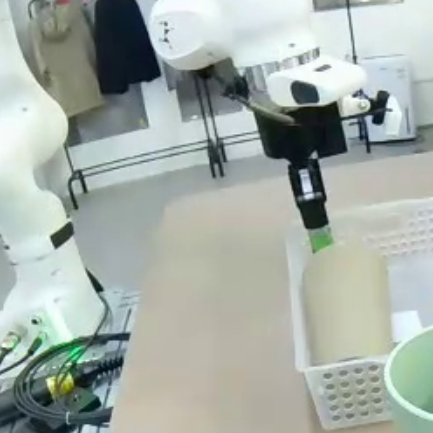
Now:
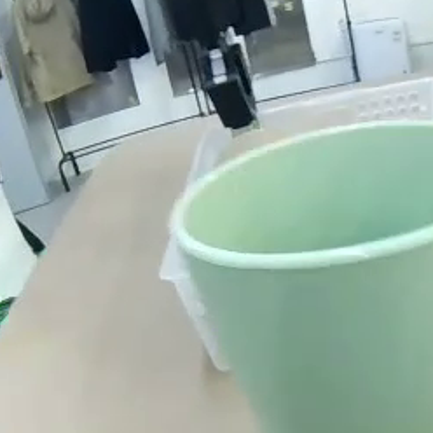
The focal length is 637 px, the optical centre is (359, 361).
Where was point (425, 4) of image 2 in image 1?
[428, 42]
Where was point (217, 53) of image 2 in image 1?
[305, 172]
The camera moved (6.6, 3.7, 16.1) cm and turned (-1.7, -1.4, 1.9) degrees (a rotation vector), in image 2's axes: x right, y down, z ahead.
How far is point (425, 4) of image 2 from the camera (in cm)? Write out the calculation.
In image 1: (428, 42)
Lens distortion: too large to triangulate
Depth ≈ 364.0 cm
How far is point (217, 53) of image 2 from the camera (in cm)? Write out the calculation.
In image 1: (305, 172)
Lens distortion: too large to triangulate
Depth ≈ 45.0 cm
